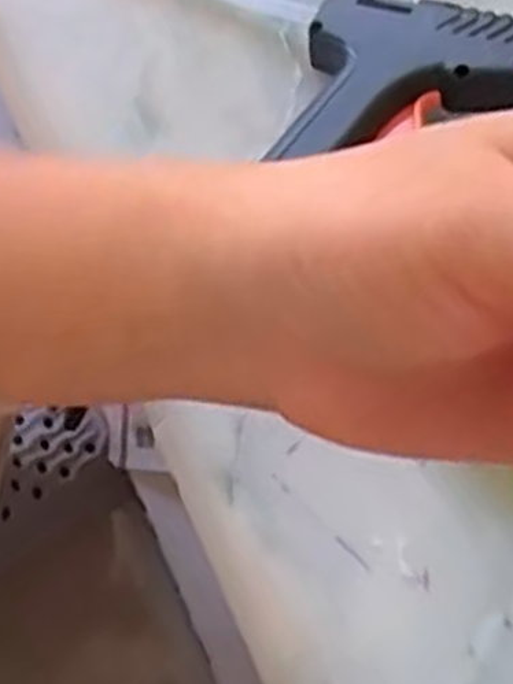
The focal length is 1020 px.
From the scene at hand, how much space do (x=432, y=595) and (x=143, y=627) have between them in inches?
33.59

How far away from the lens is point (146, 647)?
1146mm

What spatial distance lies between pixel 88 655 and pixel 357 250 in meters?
1.029

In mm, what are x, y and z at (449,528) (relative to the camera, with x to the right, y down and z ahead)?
(60, 58, 337)

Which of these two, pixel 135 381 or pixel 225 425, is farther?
pixel 225 425

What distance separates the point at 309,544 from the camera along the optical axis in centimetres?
33.0

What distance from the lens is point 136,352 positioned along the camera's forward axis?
0.220 meters

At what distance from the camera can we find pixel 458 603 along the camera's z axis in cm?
33.3

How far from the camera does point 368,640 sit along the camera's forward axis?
12.79 inches

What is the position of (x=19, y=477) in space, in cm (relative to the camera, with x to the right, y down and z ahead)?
(-16.1, 9.2, 69.5)

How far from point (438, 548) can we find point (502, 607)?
26mm

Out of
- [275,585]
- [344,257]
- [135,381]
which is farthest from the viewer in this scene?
[275,585]

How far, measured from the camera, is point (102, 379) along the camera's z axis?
0.755ft

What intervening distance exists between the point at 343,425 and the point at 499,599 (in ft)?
0.488

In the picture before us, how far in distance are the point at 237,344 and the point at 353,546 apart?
0.466 feet

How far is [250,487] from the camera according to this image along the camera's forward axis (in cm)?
33.4

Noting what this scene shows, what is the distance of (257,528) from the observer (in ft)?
1.087

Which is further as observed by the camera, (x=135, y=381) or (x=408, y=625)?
(x=408, y=625)

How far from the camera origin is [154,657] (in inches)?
45.47

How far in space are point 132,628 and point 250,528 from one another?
0.845 metres

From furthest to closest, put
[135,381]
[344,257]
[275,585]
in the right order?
1. [275,585]
2. [135,381]
3. [344,257]

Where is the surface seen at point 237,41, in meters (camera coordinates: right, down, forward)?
(-0.007, -0.118, 0.395)

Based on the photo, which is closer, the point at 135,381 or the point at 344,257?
the point at 344,257
